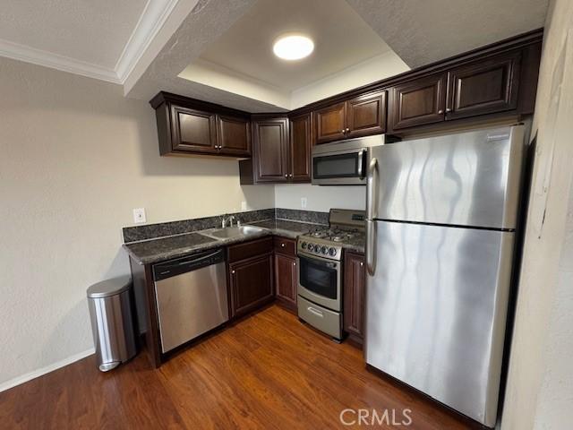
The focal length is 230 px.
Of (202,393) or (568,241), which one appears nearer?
(568,241)

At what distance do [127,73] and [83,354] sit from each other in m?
2.35

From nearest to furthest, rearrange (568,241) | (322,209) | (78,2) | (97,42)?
(568,241)
(78,2)
(97,42)
(322,209)

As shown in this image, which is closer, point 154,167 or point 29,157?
point 29,157

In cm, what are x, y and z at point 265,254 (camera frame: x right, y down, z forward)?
(-23, 43, 254)

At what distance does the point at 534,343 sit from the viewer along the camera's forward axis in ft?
2.19

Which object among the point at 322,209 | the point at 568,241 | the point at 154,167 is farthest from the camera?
the point at 322,209

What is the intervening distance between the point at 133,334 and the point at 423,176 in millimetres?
2472

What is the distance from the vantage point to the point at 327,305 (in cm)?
208

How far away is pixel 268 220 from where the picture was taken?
10.5 feet

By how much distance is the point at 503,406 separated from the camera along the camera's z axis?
1256 millimetres

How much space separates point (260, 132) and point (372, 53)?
4.31 feet

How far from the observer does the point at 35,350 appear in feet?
5.82

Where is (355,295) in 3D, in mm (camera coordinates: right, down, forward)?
(573, 662, 1927)

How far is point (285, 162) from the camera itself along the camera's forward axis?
2678mm

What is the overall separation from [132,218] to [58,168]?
62 cm

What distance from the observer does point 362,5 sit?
41.7 inches

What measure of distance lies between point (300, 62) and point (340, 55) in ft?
1.11

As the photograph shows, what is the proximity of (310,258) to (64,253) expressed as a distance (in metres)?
2.01

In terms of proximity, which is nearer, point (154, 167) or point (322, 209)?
point (154, 167)

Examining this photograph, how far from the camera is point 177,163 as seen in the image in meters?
2.40

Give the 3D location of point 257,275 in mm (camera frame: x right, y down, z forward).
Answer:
(-310, 644, 2484)

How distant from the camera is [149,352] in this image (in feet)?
6.35
